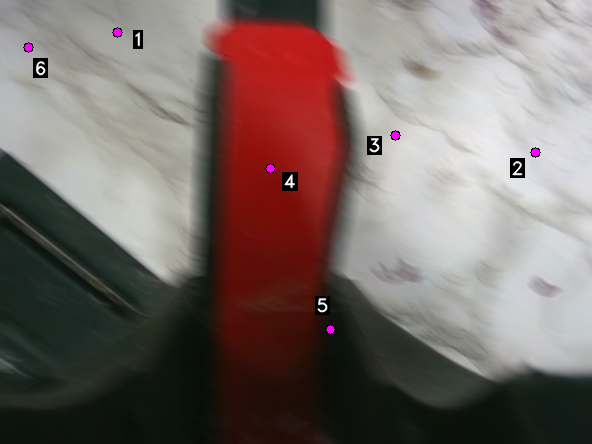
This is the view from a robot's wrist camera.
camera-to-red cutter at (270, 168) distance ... 9.9 cm
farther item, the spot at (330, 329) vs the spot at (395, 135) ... the spot at (395, 135)
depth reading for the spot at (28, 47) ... 22.8 cm
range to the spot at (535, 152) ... 25.5 cm
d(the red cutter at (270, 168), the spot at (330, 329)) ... 3.9 cm
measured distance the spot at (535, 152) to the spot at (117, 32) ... 21.5 cm
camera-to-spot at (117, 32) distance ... 22.8 cm
